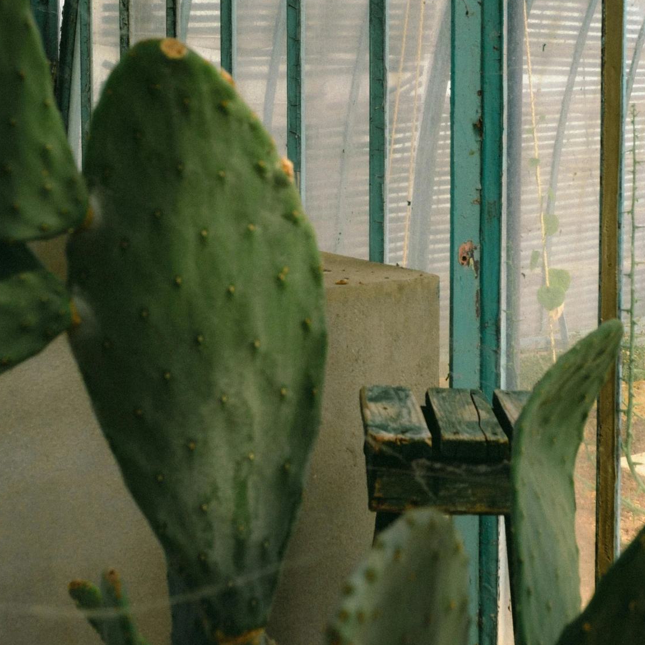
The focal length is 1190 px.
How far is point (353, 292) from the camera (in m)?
1.519
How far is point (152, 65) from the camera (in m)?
0.778
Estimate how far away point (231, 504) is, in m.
0.782
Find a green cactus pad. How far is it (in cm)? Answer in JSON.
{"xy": [200, 323], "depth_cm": 78.1}
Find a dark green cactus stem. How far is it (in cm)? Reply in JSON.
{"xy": [552, 500], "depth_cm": 85.8}
